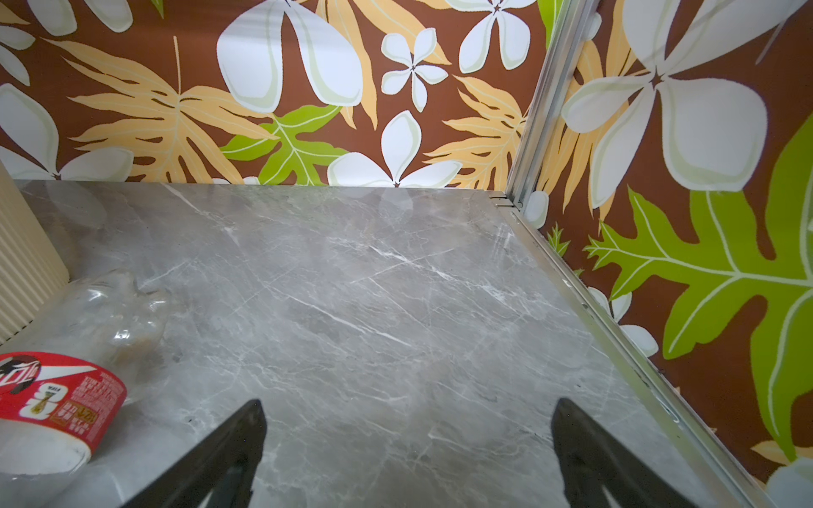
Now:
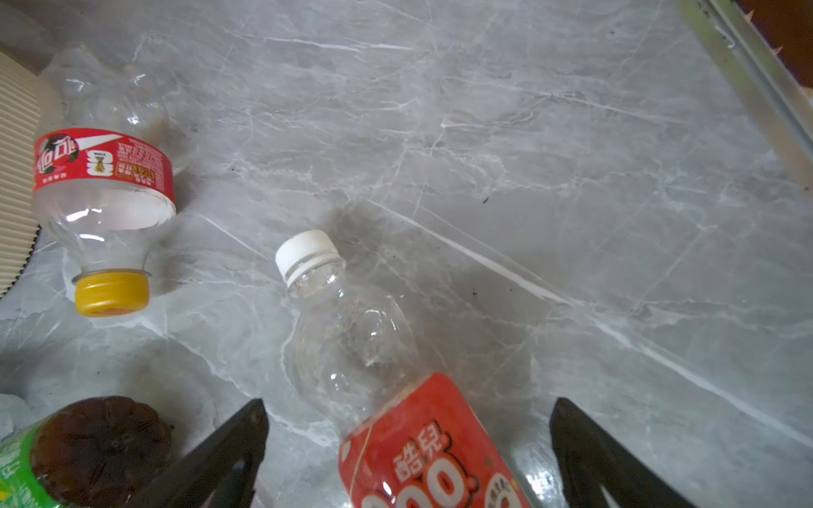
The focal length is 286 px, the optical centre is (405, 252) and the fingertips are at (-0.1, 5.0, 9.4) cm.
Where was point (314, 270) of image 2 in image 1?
out of view
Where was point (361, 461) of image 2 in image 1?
out of view
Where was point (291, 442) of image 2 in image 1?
out of view
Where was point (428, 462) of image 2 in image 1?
out of view
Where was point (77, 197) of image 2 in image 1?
out of view
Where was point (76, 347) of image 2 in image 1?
out of view
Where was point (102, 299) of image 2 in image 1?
out of view
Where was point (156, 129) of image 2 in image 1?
[138, 346]
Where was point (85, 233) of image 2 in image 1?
out of view
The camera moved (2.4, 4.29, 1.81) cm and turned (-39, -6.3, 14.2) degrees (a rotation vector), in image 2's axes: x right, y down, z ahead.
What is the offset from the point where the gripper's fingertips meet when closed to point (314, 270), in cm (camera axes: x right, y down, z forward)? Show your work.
In image 1: out of view, so can't triangulate
Depth ~ 14.6 cm
Right of the camera = (x - centre x) * depth / focal length = (314 - 405) * 14.6 / 286 = -4.6 cm
Down from the camera = (y - centre y) * depth / focal length = (270 - 252) * 14.6 / 286 = 0.9 cm
From the fingertips = (right, down, depth) - fingertips = (-4.6, 0.9, 14.6) - (-0.1, 5.0, 9.4) = (-4.5, -4.1, 5.2) cm
Between the fingers? no
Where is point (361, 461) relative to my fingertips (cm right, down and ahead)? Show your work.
In image 1: out of view, so can't triangulate
Depth ~ 10.8 cm
Right of the camera ~ -1.7 cm
Down from the camera ~ 7.4 cm
From the fingertips = (right, down, depth) - fingertips = (-1.7, 7.4, 10.8) - (-0.1, 5.0, 9.4) = (-1.6, 2.4, 1.4) cm
Between the fingers? no
